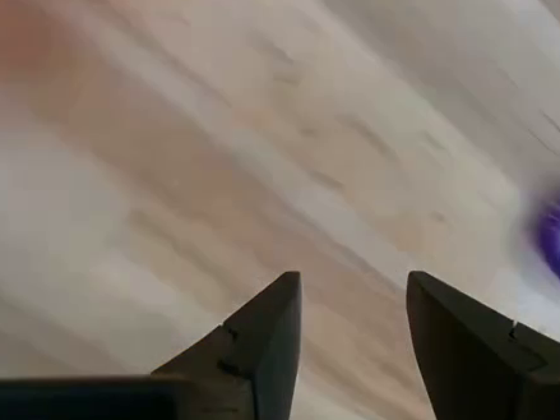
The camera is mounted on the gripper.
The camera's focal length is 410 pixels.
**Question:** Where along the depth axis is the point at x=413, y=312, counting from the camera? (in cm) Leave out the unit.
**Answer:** 9.6

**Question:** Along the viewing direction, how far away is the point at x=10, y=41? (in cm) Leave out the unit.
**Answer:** 14.4

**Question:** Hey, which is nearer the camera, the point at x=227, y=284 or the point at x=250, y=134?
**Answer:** point at x=250, y=134

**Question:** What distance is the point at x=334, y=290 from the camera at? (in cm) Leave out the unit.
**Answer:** 16.9

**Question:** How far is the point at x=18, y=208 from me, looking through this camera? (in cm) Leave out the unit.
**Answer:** 16.9

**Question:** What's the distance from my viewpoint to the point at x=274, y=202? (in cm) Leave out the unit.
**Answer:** 15.6

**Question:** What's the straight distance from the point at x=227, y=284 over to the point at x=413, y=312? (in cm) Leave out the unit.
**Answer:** 9.2

